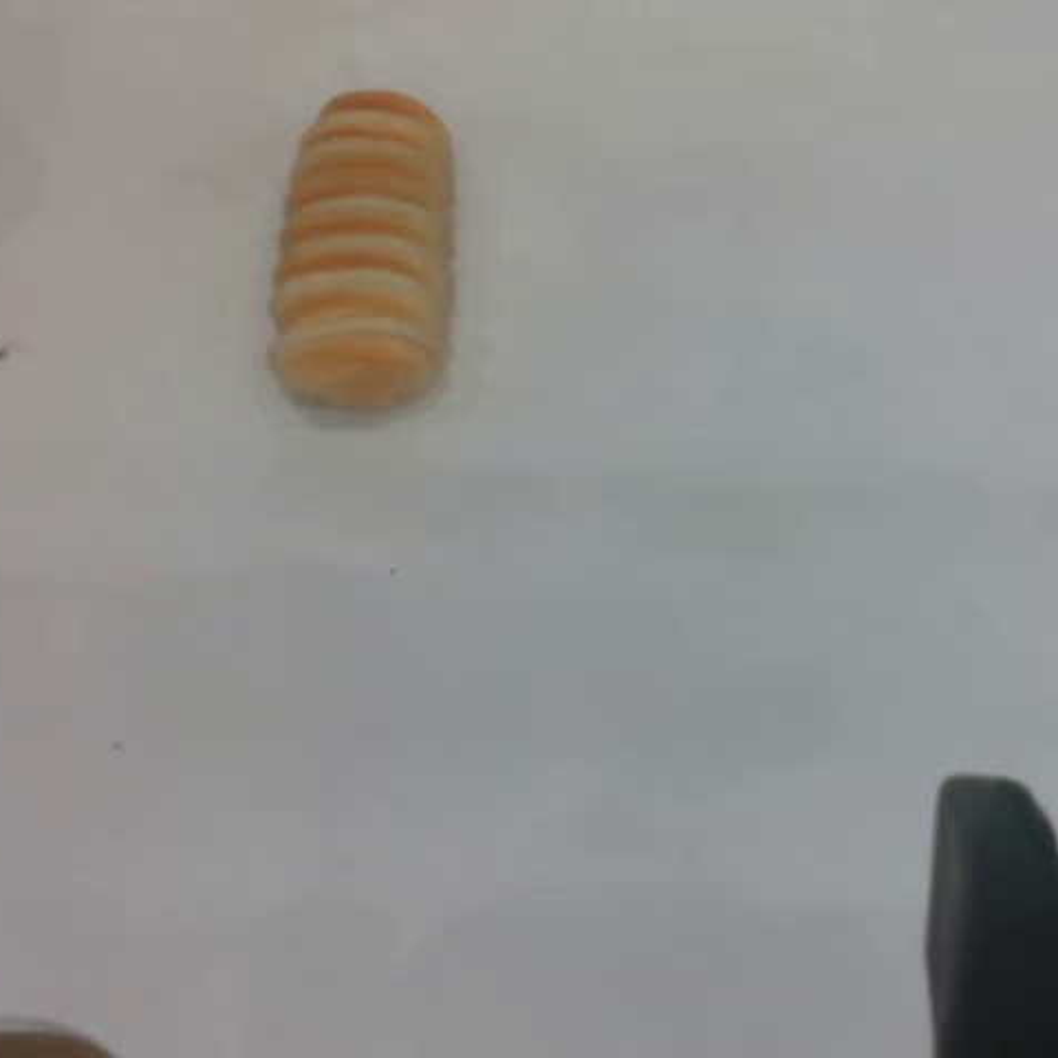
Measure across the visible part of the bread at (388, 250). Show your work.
Physical size ≈ 6.3 cm
Edge pixels: (282, 249), (451, 252)
Apparent size = √((451 − 282)² + (252 − 249)²) = 169 px
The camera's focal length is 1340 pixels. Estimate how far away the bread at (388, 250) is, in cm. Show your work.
Distance = focal length × physical size ÷ apparent size = 1340 × 6.3 ÷ 169 = 50.0 cm
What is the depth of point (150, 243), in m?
0.546
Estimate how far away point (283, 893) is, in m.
0.418
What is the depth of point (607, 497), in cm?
49.9
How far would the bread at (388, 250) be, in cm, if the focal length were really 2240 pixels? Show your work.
Distance = focal length × physical size ÷ apparent size = 2240 × 6.3 ÷ 169 = 83.5 cm
